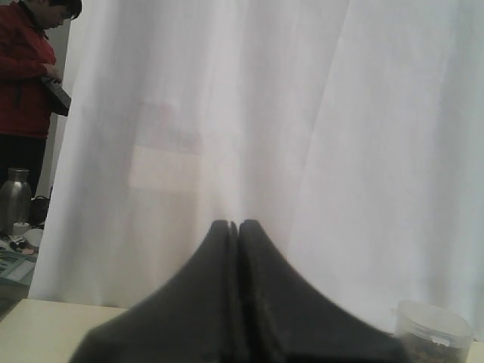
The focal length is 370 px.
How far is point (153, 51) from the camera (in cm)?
62.1
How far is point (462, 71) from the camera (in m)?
0.720
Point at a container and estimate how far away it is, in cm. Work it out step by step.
Pixel: (434, 334)
Endpoints: (395, 331), (472, 331)
Span in the image = 472 − 395 = 77 px
Actual span ≈ 8.7 cm
Depth = focal length × actual span / span in the image = 370 × 8.7 / 77 = 41.8 cm
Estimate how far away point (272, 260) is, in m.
0.089
